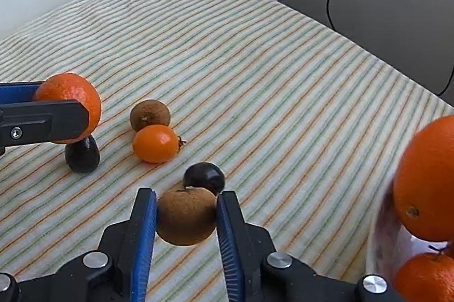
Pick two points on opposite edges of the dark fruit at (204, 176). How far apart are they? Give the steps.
Real size ≈ 2.3 cm
Edge pixels: (185, 171), (225, 182)
Size in the image = √((225 - 185)² + (182 - 171)²) = 41 px
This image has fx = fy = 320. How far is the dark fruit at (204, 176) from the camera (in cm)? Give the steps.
Depth = focal length × real size / size in the image = 320 × 2.3 / 41 = 18.0 cm
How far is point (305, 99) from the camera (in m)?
0.23
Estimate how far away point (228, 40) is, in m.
0.29
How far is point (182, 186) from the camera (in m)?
0.19
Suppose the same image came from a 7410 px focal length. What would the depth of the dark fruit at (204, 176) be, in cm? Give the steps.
Depth = focal length × real size / size in the image = 7410 × 2.3 / 41 = 415.7 cm
